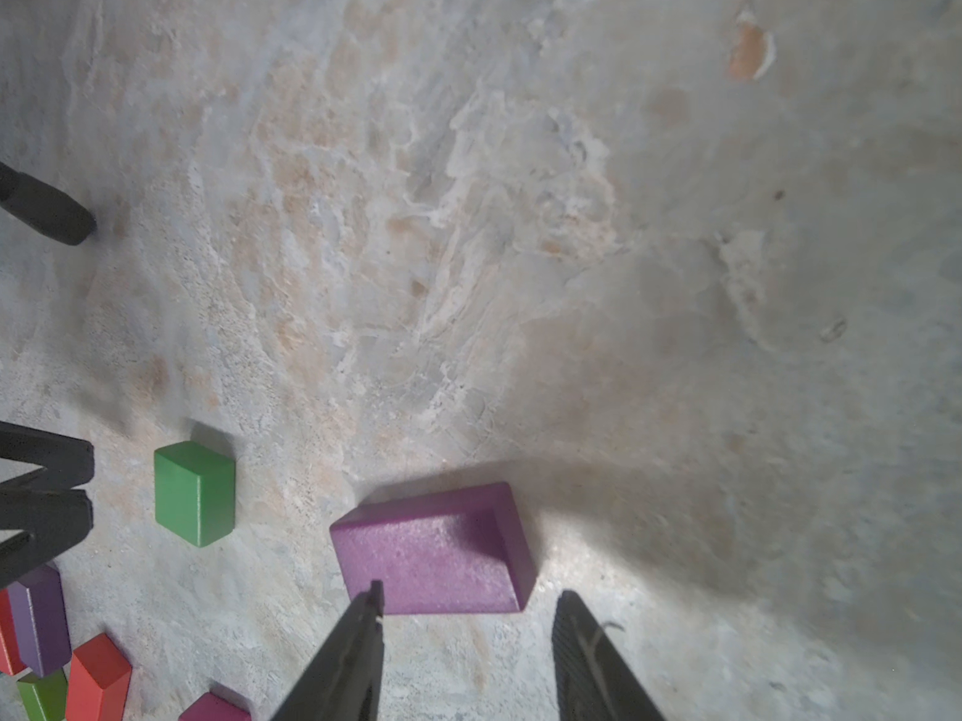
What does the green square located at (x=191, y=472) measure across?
0.032 meters.

